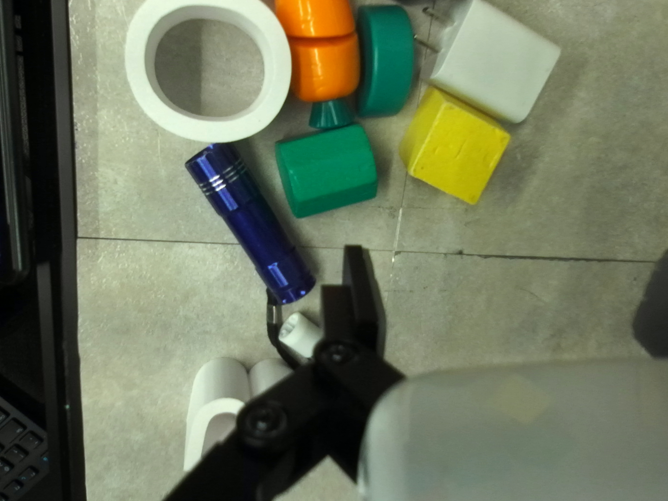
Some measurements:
### Determine whether the spot at (24, 81) or the spot at (378, 461) is closer to the camera. Answer in a sentence.
The spot at (378, 461) is closer to the camera.

### Which is at less depth: the spot at (423, 251) or the spot at (313, 428)? Answer in a sentence.
That would be the spot at (313, 428).

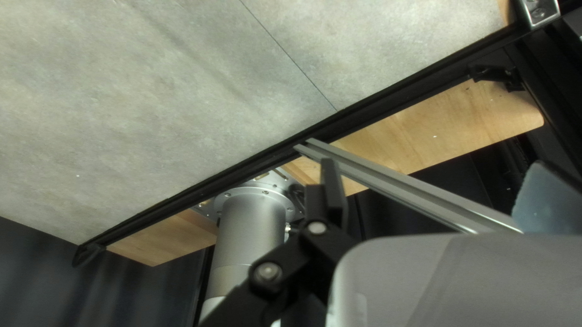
### Determine whether the spot at (270, 196) or the spot at (215, 47) is closer to the camera. Answer in a sentence.
The spot at (215, 47) is closer to the camera.

### Which is at less depth: the spot at (33, 61) or the spot at (88, 289)? Answer in a sentence.
That would be the spot at (33, 61).

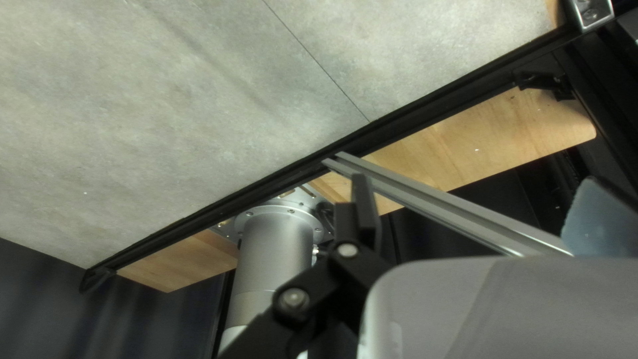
### Determine whether the spot at (267, 153) or the spot at (599, 277) is closer to the camera. Answer in a sentence.
The spot at (599, 277) is closer to the camera.

### Which is at less depth: the spot at (553, 15) or the spot at (616, 260)? Answer in a sentence.
That would be the spot at (616, 260).

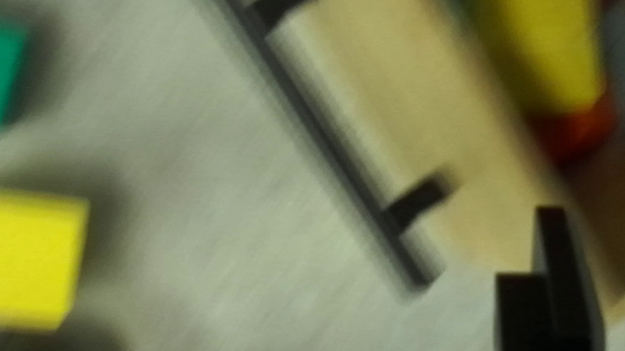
### Determine whether the spot at (228, 36) or the spot at (503, 19) is closer to the camera. Answer in a sentence.
The spot at (503, 19) is closer to the camera.

### Which is at less depth: the spot at (210, 170) or the spot at (365, 209)? Answer in a sentence.
That would be the spot at (365, 209).

